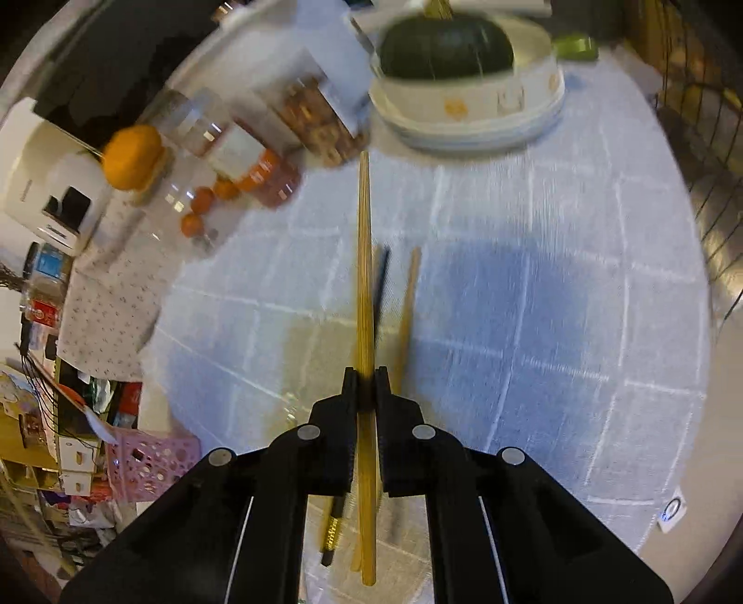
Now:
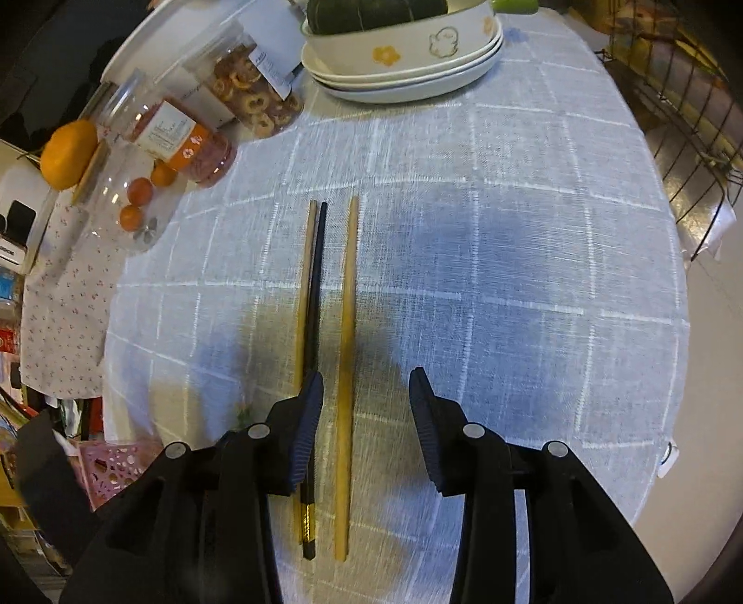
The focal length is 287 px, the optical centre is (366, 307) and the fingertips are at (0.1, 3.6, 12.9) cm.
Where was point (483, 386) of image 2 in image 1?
[510, 437]
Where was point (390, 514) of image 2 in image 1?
[408, 536]
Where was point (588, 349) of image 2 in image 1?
[607, 413]
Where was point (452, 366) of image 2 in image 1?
[486, 416]
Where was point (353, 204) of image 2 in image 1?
[415, 255]
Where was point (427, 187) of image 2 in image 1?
[484, 246]
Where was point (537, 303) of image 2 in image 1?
[569, 368]
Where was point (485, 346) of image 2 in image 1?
[517, 402]
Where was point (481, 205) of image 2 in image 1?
[531, 269]
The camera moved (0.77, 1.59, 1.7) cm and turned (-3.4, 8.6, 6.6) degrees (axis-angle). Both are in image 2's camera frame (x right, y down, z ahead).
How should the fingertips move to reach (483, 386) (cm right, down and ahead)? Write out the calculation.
In image 1: (510, 437)
Lens distortion: too large to triangulate
Estimated depth ≈ 13.4 cm
Right of the camera ≈ 6.0 cm
Down from the camera ≈ 4.0 cm
Offset = (right, down, depth) − fingertips = (6.0, 4.0, 13.4) − (0.1, 3.6, 12.9) = (5.9, 0.4, 0.5) cm
Would the fingertips close on that exact spot? no
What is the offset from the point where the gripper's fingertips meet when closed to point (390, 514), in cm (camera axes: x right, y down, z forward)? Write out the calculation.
In image 1: (408, 536)
Lens distortion: too large to triangulate
Estimated depth ≈ 13.5 cm
Right of the camera ≈ 1.4 cm
Down from the camera ≈ 12.0 cm
Offset = (right, down, depth) − fingertips = (1.4, 12.0, 13.5) − (0.1, 3.6, 12.9) = (1.3, 8.4, 0.6) cm
Would the fingertips close on that exact spot? no
